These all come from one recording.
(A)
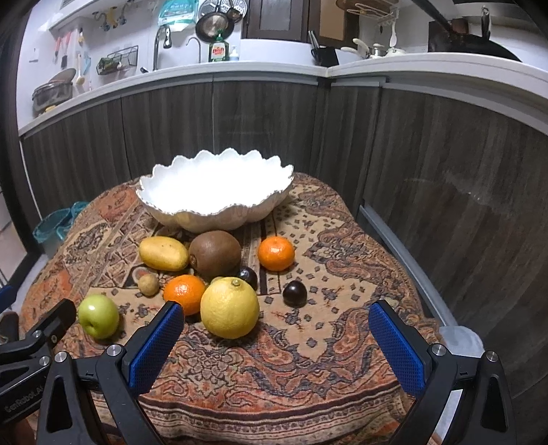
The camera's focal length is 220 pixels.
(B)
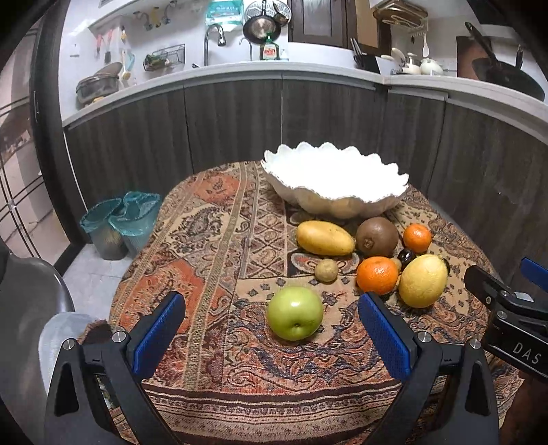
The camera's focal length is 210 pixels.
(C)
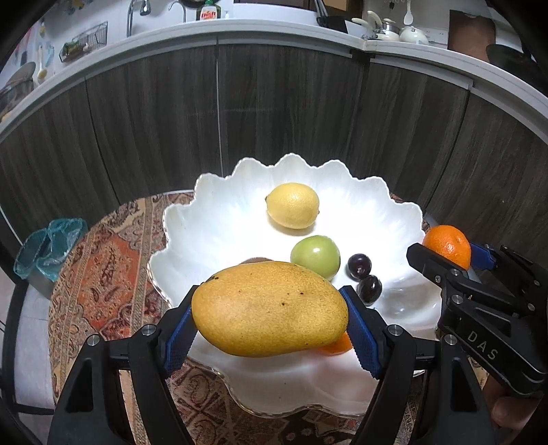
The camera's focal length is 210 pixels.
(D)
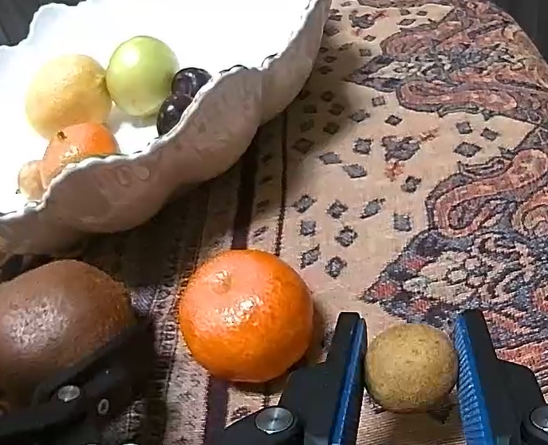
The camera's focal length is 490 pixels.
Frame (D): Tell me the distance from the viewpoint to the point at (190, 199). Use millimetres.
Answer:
Approx. 244 mm.
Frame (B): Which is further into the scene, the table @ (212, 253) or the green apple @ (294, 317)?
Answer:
The table.
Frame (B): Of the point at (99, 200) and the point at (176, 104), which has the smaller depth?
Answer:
The point at (176, 104).
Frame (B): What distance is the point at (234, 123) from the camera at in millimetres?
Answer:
Approx. 762 mm.
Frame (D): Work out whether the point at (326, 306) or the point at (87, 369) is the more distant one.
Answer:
The point at (326, 306).
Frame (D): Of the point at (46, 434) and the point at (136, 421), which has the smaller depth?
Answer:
The point at (46, 434).
